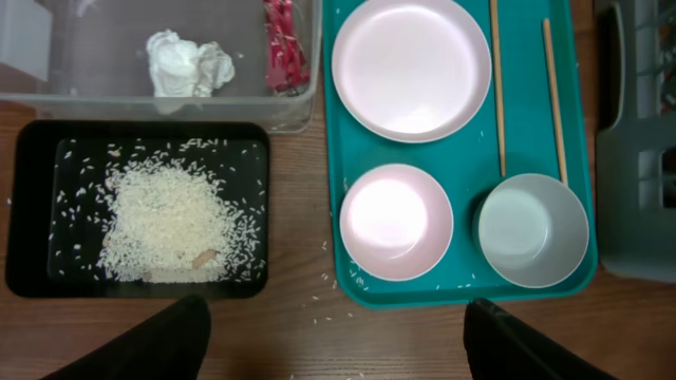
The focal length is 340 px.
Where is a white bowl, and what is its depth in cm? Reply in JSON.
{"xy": [412, 64], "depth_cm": 41.4}
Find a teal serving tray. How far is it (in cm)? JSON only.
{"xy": [458, 158], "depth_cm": 41.1}
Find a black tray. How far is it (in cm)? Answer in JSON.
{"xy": [45, 274], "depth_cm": 38.4}
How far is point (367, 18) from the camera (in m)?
0.403
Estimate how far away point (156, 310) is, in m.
0.392
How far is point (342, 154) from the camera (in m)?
0.409
